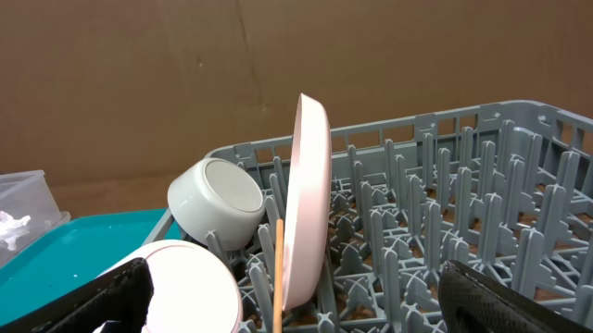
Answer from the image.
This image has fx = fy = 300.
Query: Which has the larger distance to the camera, the spot at pixel (88, 127) or the spot at pixel (578, 265)?
Result: spot at pixel (88, 127)
Query: Between the spot at pixel (553, 283) and the spot at pixel (578, 265), how far is it, in inches? No need to be exact. Just the number.
Result: 2
Query: From the camera, how far is the spot at pixel (410, 31), in inches? No need to be exact. Just the number.
Result: 20
Query: Estimate the distance that separates the spot at pixel (46, 98) and the spot at pixel (452, 280). (in inches) No need to be exact. Just the number.
Result: 34
